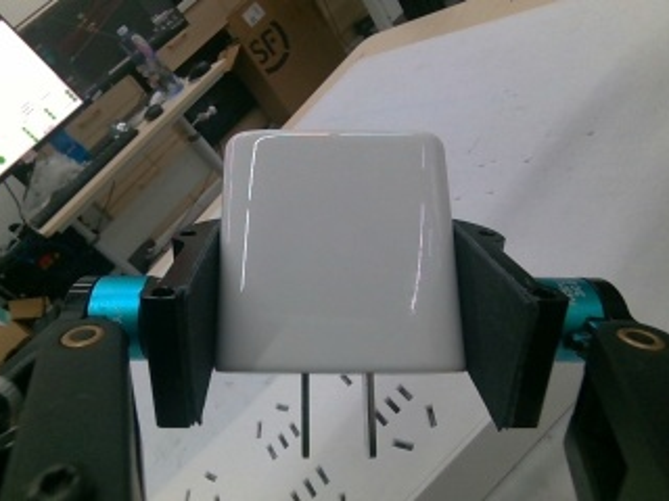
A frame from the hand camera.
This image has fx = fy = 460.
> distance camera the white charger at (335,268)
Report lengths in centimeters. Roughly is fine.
Approx. 8 centimeters.
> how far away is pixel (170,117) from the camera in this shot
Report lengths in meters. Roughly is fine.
Approx. 1.36 meters.
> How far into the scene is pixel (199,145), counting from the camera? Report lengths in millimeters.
Approx. 1871 millimeters.
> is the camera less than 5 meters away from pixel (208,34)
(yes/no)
Yes.
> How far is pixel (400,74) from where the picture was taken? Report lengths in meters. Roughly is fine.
Approx. 0.46 meters.
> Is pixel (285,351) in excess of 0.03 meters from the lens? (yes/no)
Yes.
